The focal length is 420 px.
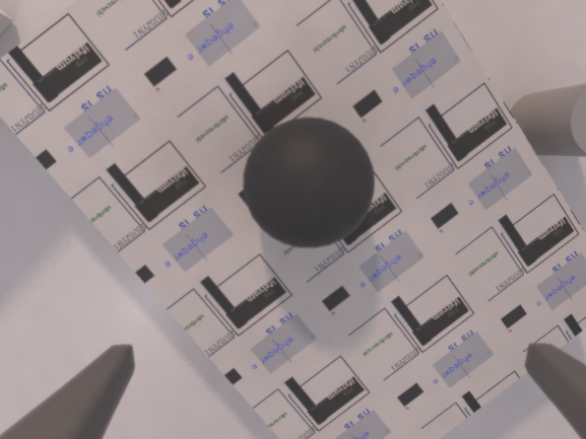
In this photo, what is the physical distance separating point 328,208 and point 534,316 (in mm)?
112

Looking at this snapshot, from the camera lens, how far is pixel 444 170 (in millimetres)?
156

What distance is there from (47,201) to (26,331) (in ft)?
0.190

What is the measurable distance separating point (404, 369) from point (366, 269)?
0.143 feet

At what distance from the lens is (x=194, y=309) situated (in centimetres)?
15.2

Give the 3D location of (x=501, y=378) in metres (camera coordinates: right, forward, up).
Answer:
(0.082, 0.175, -0.063)

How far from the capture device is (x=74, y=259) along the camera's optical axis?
178mm

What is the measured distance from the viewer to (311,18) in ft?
0.461

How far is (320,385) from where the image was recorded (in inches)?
6.47

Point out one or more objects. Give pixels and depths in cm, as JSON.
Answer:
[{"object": "ball", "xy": [309, 183], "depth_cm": 11.0}, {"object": "cylinder", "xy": [580, 119], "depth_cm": 15.9}, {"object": "book", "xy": [257, 58], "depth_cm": 14.0}]

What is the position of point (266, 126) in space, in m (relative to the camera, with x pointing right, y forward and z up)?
(-0.009, 0.145, 0.032)

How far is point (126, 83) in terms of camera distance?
136 millimetres

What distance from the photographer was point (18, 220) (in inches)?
6.79

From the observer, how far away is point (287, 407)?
0.164 meters

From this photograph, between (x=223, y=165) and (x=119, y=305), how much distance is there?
3.40 inches
